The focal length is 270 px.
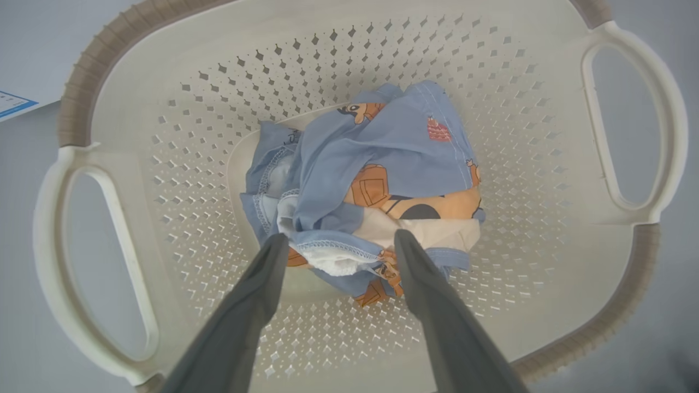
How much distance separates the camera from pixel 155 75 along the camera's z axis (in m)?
0.135

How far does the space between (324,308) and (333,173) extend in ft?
0.408

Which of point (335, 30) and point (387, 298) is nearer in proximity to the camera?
point (335, 30)

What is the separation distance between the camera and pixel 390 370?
17.2 centimetres

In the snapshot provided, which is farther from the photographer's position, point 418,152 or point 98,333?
point 418,152

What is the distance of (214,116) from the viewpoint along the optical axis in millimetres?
181

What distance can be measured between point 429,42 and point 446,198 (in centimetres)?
10.3

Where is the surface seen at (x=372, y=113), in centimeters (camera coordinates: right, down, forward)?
(1.8, -5.6, 19.9)

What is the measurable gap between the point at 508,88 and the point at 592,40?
57mm

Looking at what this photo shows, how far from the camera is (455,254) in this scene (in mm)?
190

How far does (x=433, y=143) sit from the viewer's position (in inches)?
7.21

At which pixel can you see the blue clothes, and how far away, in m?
(382,142), 0.180 m

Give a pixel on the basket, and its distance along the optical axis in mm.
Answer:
(524, 98), 182 mm

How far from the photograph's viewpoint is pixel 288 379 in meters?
0.175

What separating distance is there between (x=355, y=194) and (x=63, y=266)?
0.481 ft

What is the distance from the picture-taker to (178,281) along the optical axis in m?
0.159

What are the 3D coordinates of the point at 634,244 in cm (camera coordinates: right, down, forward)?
(15.6, 3.0, 13.9)

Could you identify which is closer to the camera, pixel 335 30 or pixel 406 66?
pixel 335 30

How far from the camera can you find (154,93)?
139mm
